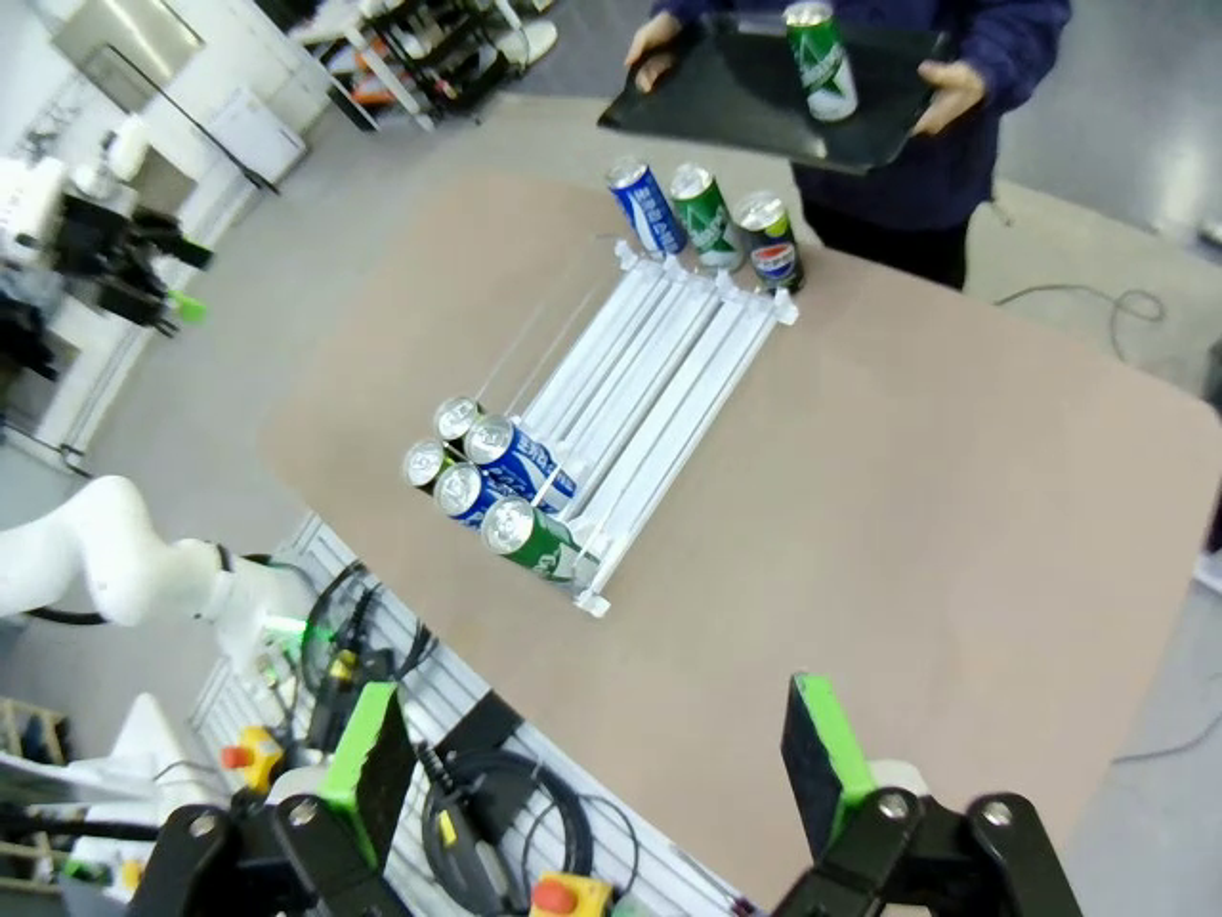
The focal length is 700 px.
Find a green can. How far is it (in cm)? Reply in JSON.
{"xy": [697, 199], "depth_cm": 66.2}
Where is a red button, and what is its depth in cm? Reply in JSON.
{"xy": [548, 889], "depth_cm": 62.6}
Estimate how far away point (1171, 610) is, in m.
0.44
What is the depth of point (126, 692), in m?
2.47
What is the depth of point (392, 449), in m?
0.89
